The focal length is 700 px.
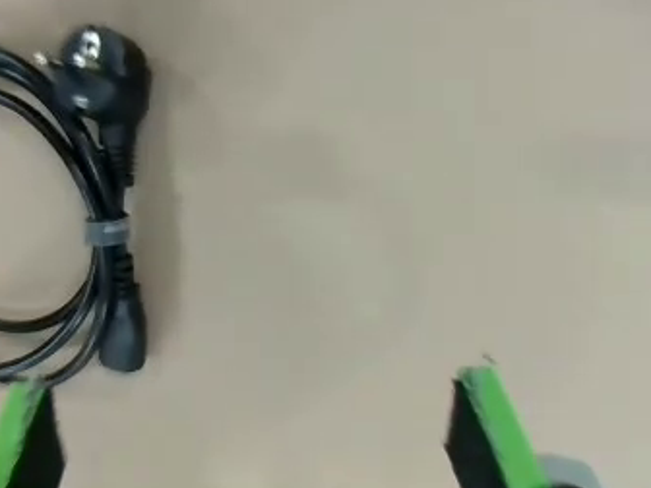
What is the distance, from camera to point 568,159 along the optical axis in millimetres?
285

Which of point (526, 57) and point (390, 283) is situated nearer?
point (526, 57)

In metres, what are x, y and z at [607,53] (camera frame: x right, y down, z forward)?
(0.119, -0.078, 0.271)

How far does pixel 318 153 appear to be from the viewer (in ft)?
0.968

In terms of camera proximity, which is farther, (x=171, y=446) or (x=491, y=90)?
(x=171, y=446)

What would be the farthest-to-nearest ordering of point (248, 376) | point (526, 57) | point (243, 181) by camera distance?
1. point (248, 376)
2. point (243, 181)
3. point (526, 57)

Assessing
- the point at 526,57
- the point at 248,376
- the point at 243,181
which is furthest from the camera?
the point at 248,376

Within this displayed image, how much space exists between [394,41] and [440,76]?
2.4 cm

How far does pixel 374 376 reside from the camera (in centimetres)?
31.9

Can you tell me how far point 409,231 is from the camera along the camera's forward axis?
300mm

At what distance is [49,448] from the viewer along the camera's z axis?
0.421ft

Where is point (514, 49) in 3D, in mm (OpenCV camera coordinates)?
(79, -79, 275)

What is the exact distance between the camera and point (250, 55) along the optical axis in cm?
28.7

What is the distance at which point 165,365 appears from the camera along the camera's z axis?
0.330 metres

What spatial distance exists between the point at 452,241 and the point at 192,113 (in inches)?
4.91

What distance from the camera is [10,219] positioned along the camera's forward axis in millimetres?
319

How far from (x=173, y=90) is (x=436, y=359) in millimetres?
168

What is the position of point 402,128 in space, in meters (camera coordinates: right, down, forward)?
(0.032, -0.048, 0.289)

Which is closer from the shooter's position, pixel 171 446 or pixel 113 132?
pixel 113 132

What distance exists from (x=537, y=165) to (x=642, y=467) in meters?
0.165

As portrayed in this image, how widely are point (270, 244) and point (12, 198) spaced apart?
0.422 feet

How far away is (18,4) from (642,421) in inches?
14.03

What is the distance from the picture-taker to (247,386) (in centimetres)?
32.8
